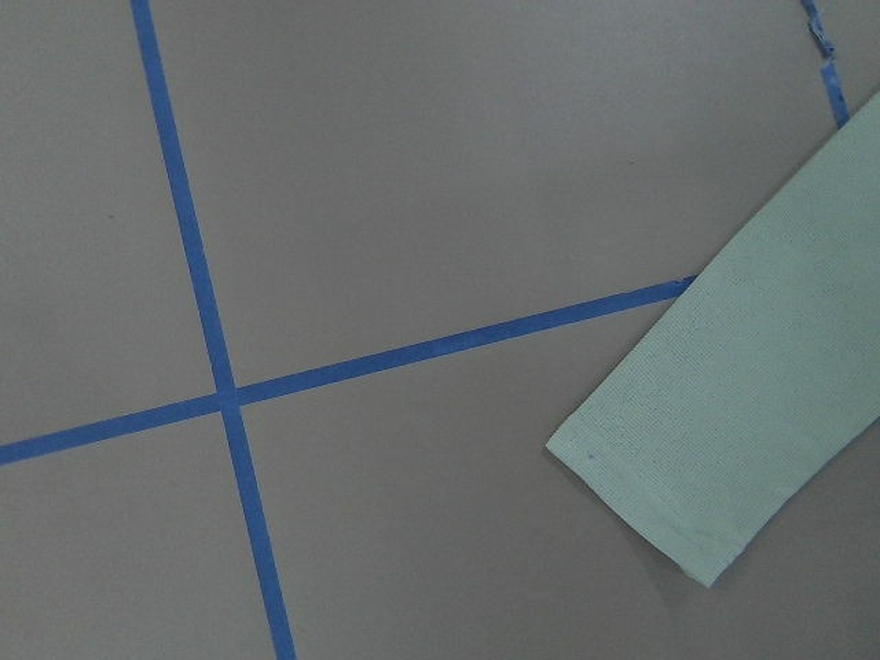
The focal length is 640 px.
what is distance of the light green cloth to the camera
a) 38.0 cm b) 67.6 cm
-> a
